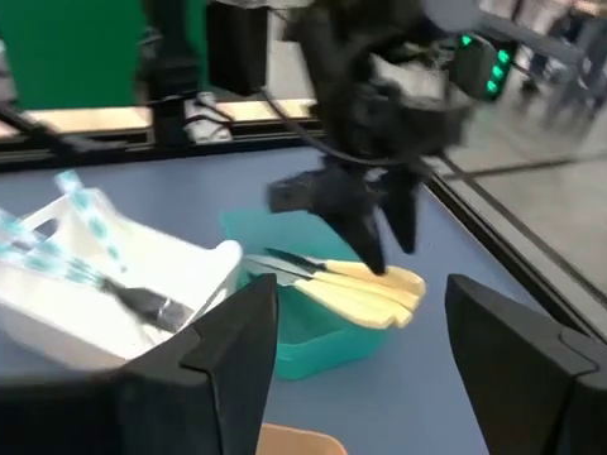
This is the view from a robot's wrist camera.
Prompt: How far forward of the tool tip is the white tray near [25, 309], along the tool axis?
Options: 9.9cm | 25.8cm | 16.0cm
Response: 16.0cm

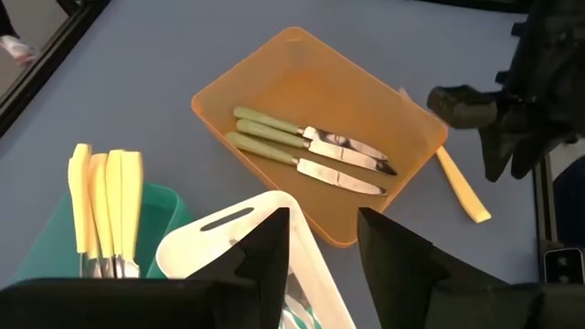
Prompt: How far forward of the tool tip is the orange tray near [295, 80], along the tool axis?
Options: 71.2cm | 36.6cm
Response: 36.6cm

